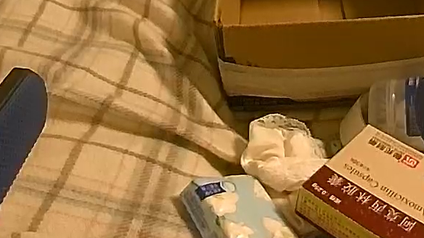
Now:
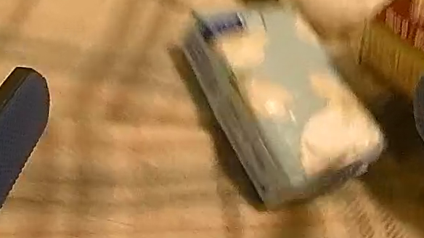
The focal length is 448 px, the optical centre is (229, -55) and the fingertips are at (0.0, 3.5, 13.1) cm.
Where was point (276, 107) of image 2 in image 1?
[243, 237]
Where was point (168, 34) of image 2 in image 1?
[172, 190]
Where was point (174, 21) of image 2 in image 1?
[175, 182]
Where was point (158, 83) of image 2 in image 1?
[167, 221]
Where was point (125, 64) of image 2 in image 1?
[146, 209]
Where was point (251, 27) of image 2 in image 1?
[227, 188]
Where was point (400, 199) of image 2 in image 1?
out of view
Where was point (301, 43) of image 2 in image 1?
[258, 198]
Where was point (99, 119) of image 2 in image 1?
out of view
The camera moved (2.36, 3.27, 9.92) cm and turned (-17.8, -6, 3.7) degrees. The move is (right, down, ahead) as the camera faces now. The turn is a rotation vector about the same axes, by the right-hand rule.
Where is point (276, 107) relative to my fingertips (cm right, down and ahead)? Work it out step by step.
In image 1: (243, 237)
Lens distortion: too large to triangulate
Depth by eye ~ 13.6 cm
Right of the camera ~ 1.5 cm
Down from the camera ~ 5.2 cm
From the fingertips = (right, down, depth) - fingertips = (1.5, 5.2, 13.6) - (0.0, 3.5, 13.1) = (1.5, 1.7, 0.5) cm
Between the fingers? maybe
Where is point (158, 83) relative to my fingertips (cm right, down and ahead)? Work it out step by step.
In image 1: (167, 221)
Lens distortion: too large to triangulate
Depth by eye ~ 15.5 cm
Right of the camera ~ -2.6 cm
Down from the camera ~ 5.0 cm
From the fingertips = (right, down, depth) - fingertips = (-2.6, 5.0, 15.5) - (0.0, 3.5, 13.1) = (-2.6, 1.5, 2.4) cm
Between the fingers? no
